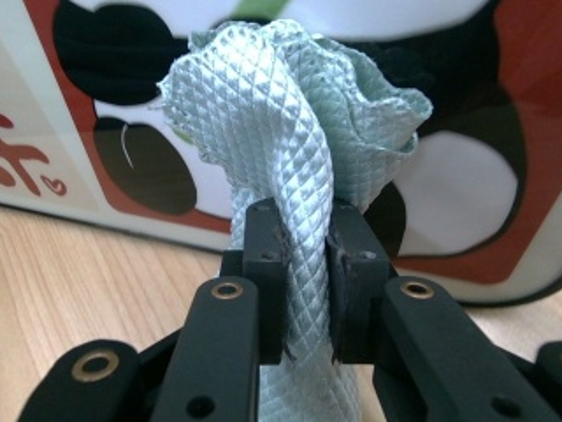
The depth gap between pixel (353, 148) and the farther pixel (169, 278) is 76 millimetres.
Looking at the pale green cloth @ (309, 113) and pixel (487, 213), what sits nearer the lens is the pale green cloth @ (309, 113).
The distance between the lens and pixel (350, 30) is 83 millimetres.
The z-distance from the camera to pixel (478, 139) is 91 millimetres.
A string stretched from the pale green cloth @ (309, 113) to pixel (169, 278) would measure 108 millimetres.
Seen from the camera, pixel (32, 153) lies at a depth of 145 millimetres.
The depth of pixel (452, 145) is 88 millimetres.
